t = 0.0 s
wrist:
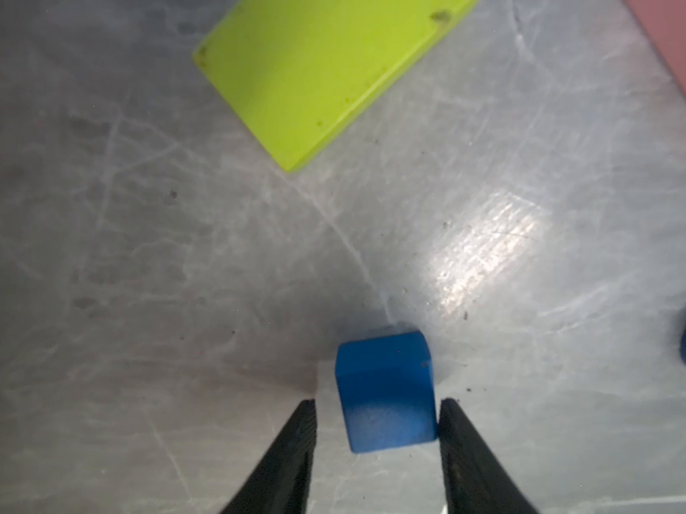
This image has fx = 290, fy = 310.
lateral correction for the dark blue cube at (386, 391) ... 3 mm to the right
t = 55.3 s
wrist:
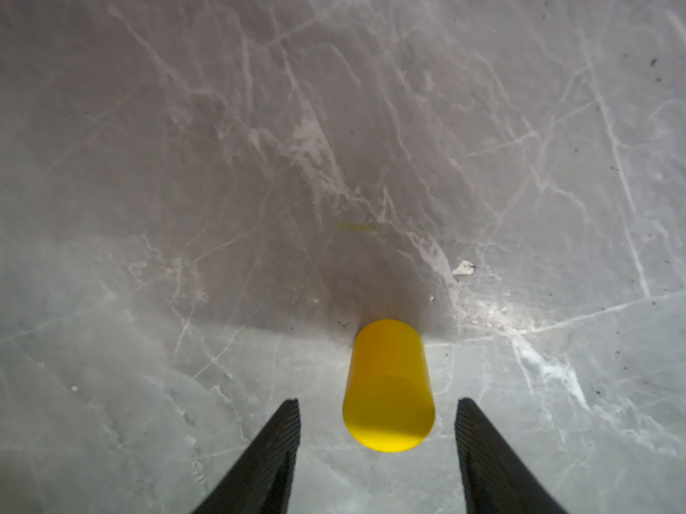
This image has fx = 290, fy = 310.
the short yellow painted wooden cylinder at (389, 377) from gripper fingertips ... 15 mm
